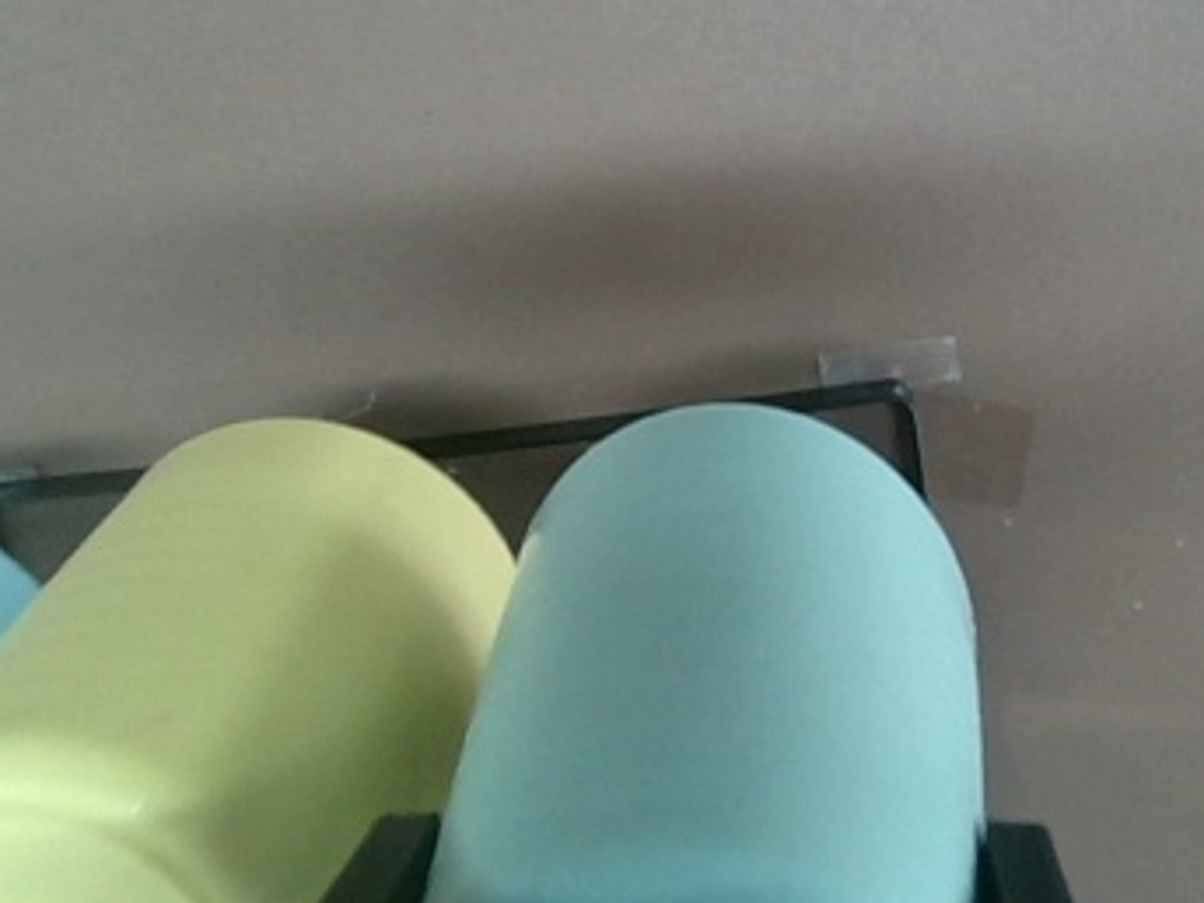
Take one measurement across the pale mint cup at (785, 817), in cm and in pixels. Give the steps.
Real size ≈ 5.6 cm
Edges: (449, 817), (981, 817)
Size in the image = 981 - 449 = 532 px
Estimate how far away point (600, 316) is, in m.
0.299
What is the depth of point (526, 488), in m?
0.309
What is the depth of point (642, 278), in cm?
29.6
